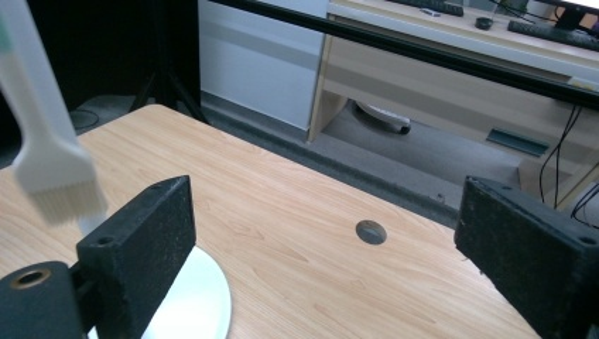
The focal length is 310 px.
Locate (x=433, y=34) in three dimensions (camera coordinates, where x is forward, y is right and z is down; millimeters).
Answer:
(1136, 499, -501)

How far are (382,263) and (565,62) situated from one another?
1.079 meters

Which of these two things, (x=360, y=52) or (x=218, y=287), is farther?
(x=360, y=52)

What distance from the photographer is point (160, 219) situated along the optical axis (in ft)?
0.248

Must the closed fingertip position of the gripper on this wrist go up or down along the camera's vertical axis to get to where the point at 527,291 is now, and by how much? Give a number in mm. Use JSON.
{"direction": "down", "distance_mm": 22}

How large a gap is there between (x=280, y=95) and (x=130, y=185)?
122.2 cm

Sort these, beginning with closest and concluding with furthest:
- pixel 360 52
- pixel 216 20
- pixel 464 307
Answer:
pixel 464 307, pixel 360 52, pixel 216 20

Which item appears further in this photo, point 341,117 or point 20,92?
point 341,117

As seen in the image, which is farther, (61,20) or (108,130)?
(61,20)

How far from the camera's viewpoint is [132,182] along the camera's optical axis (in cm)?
49.6

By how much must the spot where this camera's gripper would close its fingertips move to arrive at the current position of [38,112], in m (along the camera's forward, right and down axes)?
(0.052, -0.149, -0.037)

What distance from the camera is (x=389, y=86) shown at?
1362 mm

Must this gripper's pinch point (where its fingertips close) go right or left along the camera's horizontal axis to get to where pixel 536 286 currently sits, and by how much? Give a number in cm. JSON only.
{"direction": "right", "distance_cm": 4.4}

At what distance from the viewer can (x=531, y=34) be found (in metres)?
1.153

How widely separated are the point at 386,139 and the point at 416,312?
1.524 metres

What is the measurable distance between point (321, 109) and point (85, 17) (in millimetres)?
1205

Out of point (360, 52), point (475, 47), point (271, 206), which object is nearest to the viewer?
point (271, 206)

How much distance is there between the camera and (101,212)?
21.7 centimetres

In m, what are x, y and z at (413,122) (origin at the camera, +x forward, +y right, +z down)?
(2.024, 0.755, -0.310)

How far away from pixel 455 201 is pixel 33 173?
1.576 metres

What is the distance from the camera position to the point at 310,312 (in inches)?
14.50

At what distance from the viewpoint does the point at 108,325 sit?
0.206 ft

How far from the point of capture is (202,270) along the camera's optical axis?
1.248 ft

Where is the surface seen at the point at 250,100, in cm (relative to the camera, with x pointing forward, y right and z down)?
(173.5, -27.2, -38.5)

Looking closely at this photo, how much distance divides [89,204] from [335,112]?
1794mm

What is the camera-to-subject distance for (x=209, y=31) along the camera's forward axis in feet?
5.298

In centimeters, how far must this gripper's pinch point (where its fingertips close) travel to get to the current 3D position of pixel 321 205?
40.5
